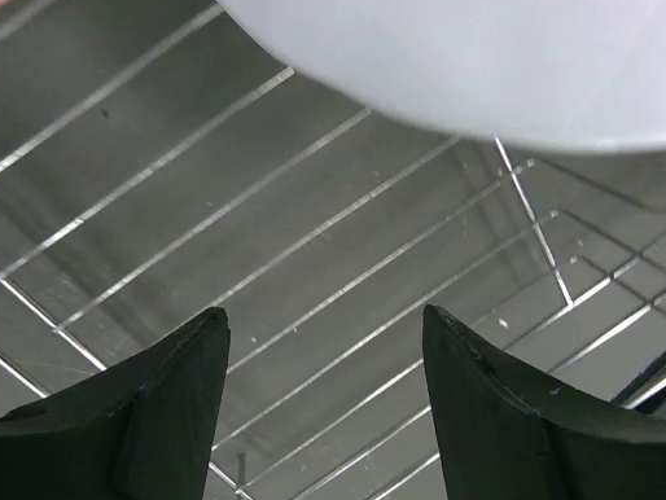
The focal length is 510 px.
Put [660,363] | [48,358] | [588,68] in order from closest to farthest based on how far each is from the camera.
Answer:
1. [588,68]
2. [48,358]
3. [660,363]

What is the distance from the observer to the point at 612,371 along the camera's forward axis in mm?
334

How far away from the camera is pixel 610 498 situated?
0.054 meters

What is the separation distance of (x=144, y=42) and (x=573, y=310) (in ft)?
0.881

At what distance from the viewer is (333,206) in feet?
0.775

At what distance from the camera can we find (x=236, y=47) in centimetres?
20.0

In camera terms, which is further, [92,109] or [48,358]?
[48,358]

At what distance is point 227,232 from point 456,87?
0.152 metres

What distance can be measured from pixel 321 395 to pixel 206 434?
15.6 cm

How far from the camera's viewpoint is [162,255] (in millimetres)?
222

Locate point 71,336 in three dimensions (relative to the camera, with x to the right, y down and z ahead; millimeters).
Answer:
(-117, 39, 223)

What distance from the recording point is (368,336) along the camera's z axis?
0.268m

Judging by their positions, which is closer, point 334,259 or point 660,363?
point 334,259

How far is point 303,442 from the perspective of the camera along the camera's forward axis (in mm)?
283

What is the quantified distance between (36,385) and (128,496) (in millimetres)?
185

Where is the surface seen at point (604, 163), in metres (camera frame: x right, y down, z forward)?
(0.144, -0.046, 0.270)

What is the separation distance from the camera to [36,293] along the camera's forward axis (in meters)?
0.212

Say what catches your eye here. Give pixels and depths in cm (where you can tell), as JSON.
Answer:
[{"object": "rack wires", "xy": [288, 241]}, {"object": "white plate", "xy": [482, 33], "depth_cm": 9.4}]
